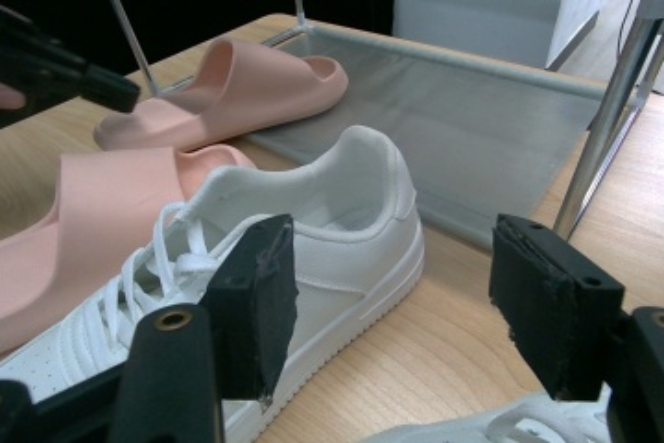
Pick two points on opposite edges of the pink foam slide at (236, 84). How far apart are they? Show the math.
Real size ≈ 23.9 cm
Opposite edges: (98, 124), (329, 58)
Apparent size = √((329 - 98)² + (124 - 58)²) = 240 px
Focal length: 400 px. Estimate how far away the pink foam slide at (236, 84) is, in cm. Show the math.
Depth = focal length · real size / apparent size = 400 · 23.9 / 240 = 39.8 cm
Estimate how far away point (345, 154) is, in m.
0.249
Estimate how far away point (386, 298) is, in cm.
24.4
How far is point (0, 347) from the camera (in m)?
0.262
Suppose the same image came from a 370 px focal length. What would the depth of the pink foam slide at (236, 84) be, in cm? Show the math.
Depth = focal length · real size / apparent size = 370 · 23.9 / 240 = 36.8 cm
